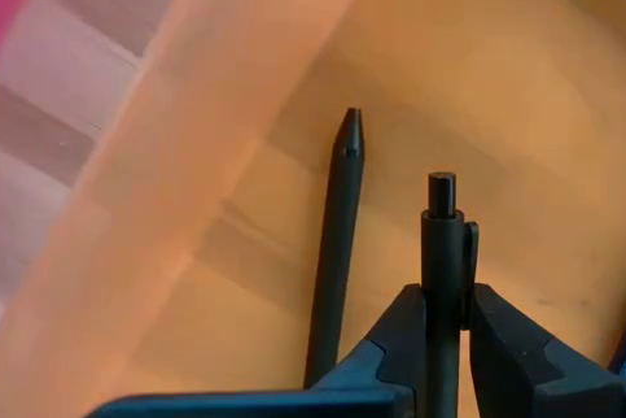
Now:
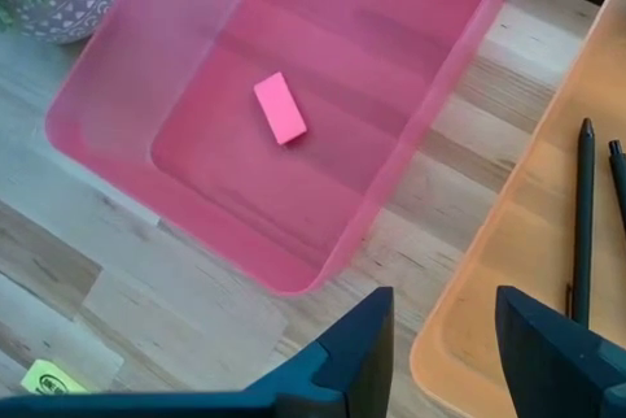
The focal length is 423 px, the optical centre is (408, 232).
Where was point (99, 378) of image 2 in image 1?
out of view
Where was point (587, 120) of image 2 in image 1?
[355, 112]
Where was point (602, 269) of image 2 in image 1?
hidden
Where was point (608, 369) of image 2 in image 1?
on the gripper
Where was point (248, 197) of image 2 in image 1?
out of view
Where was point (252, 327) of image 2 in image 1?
out of view
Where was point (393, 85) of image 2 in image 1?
out of view
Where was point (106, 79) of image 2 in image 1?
out of view
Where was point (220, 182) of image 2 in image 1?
out of view
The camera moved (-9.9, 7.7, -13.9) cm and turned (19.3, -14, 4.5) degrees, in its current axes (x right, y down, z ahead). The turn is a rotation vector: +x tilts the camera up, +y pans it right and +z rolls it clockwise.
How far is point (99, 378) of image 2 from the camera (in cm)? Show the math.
Same point in image 1: out of view, so can't triangulate
Depth ≈ 29.0 cm
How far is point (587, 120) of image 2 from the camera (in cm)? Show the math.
Same point in image 1: (355, 112)
Lens distortion: small
Without the rotation = (355, 112) rotated by (-19.3, 14, -4.5) degrees = (456, 259)
Parallax in y = 259 - 120 = 139 px
Pixels from centre = 259 - 232 = 27 px
Depth = (focal length × move down - pixels from centre × move ahead) / parallax = (423 × 7.7 - 27 × (-13.9)) / 139 = (3257.1 - (-375.3)) / 139 = 3632.4 / 139 = 26.1 cm
